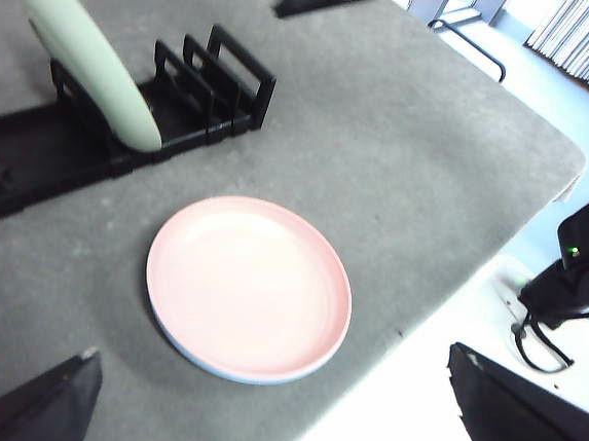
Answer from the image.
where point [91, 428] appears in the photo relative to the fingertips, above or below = below
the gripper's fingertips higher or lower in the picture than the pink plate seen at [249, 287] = lower
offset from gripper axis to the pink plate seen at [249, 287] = left by 29 mm, then down by 133 mm
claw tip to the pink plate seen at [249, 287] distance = 353 mm
